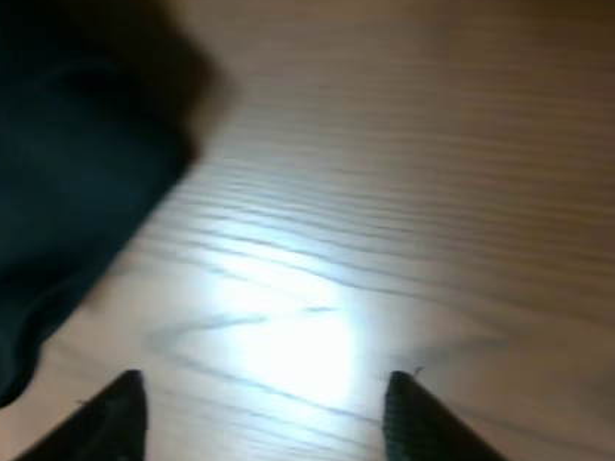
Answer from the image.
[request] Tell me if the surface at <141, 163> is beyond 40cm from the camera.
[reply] No.
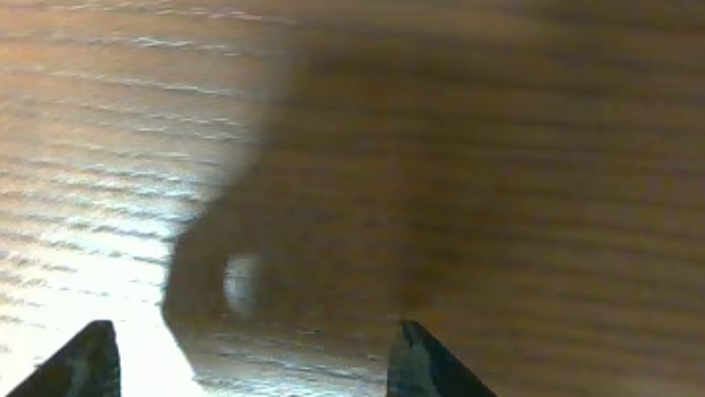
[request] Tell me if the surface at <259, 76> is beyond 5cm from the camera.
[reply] Yes.
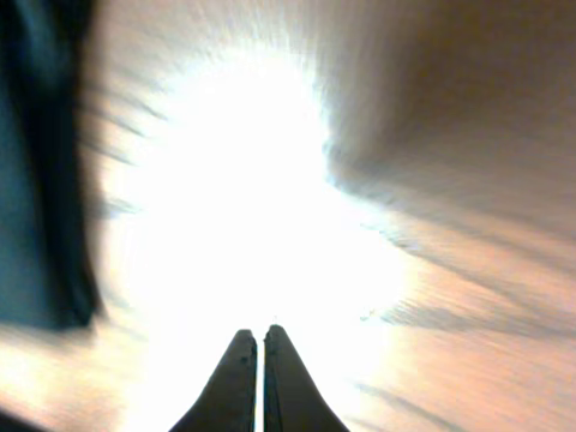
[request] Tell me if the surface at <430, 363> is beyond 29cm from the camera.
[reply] No.
